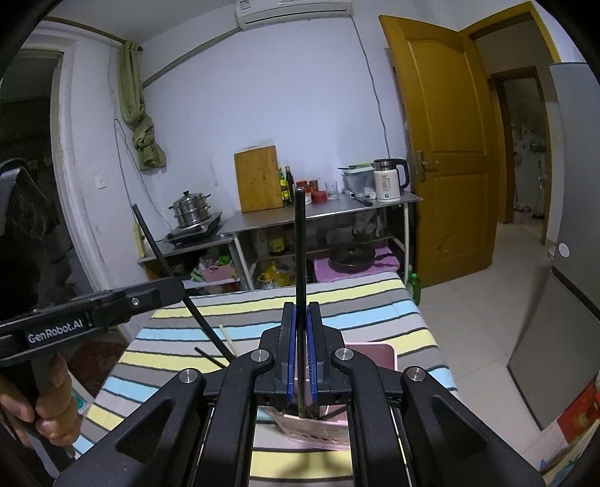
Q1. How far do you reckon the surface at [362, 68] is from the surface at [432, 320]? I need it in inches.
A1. 71.4 inches.

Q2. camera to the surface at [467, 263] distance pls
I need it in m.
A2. 1.480 metres.

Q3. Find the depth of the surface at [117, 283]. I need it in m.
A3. 1.098 metres.

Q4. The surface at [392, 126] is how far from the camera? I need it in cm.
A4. 142.3 centimetres.

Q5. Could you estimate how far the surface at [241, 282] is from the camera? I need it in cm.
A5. 139.8 centimetres.

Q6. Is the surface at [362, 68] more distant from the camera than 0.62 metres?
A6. Yes.

